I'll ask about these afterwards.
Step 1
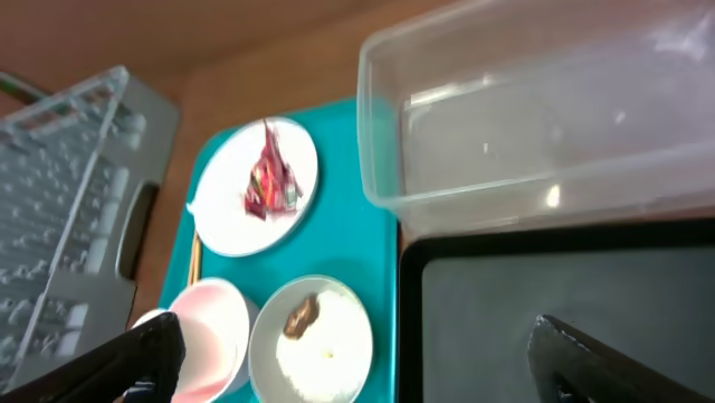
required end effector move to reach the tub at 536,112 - 0.182 m to the right, 0.000 m up and 0.297 m forward
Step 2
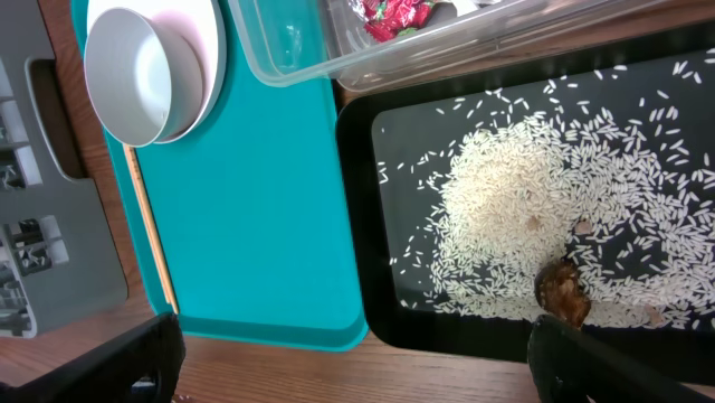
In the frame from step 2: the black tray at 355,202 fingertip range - 0.193 m
